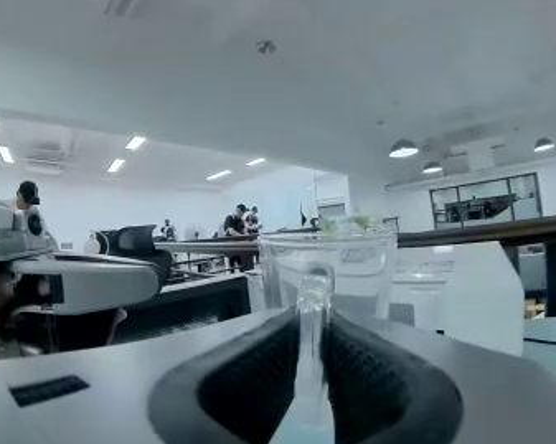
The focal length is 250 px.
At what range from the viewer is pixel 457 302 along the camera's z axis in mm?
201

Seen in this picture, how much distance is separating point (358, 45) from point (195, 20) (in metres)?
2.045

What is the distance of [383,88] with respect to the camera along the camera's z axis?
3.438 m

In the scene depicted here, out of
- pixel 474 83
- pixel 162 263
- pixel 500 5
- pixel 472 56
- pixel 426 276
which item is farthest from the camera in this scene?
pixel 474 83

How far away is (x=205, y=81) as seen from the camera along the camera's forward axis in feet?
8.741

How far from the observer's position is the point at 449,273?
260 mm

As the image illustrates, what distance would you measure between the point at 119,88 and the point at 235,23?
1.432 m

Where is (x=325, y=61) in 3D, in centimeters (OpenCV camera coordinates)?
(60.5, -219.8, 293.8)

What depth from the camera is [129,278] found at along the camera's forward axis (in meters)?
0.166

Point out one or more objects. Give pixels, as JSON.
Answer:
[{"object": "cup", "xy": [327, 263]}, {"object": "handle", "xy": [312, 314]}]

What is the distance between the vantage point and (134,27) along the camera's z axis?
198.0 cm

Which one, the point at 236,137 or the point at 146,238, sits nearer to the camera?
the point at 146,238

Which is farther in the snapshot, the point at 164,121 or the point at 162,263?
the point at 164,121

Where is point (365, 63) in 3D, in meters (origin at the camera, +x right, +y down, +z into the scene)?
(1.189, -2.236, 2.920)

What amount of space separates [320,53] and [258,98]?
41.45 inches

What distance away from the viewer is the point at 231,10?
6.980 feet

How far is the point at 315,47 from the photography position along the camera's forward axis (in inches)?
105.47

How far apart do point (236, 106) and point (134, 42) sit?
141.7cm
